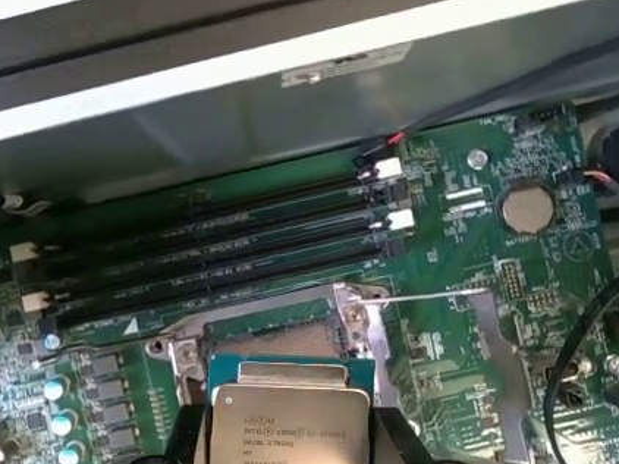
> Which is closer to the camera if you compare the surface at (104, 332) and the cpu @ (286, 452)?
The cpu @ (286, 452) is in front.
